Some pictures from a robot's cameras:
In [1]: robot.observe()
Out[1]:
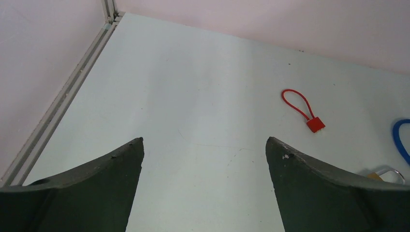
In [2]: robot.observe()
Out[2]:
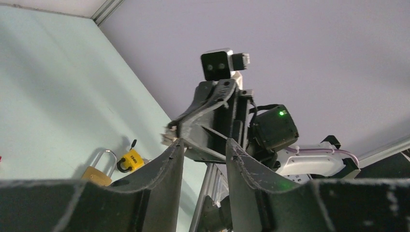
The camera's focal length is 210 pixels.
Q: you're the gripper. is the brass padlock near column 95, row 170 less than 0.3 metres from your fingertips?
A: No
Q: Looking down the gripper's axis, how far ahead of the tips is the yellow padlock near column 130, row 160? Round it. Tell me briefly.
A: Roughly 0.16 metres.
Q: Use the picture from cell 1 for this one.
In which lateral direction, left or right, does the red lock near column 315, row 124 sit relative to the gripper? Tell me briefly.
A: Right, that's it.
